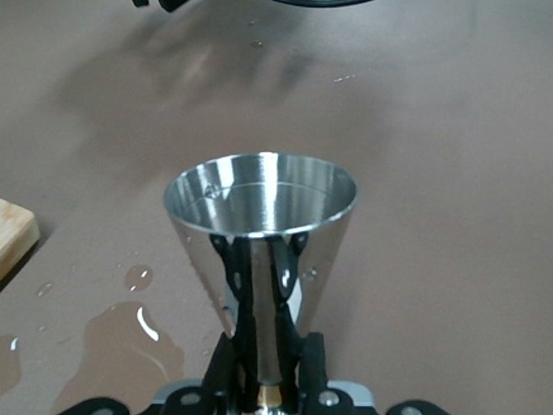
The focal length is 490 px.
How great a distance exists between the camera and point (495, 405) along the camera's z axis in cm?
24.3

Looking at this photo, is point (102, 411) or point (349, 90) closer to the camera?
point (102, 411)

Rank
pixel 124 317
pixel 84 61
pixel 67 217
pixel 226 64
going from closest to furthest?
pixel 124 317 → pixel 67 217 → pixel 84 61 → pixel 226 64

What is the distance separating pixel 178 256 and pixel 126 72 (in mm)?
157

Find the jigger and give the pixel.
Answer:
(263, 234)

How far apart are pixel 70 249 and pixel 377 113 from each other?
237 mm

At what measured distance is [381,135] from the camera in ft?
1.18

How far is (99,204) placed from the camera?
0.27 meters

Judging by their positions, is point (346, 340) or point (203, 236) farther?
point (346, 340)

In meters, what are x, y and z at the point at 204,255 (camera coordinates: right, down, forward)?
(-0.016, 0.010, 0.109)

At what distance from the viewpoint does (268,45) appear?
40.4 cm

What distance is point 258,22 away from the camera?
1.389 feet

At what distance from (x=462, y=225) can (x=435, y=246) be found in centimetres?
3.1

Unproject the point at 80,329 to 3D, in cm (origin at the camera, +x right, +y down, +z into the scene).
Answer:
(-8.8, 5.4, 22.9)

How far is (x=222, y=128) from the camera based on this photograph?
0.33 m

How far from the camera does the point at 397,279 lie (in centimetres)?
28.0

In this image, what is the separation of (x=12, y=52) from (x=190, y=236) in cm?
30.2

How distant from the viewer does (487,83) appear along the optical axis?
1.433 feet
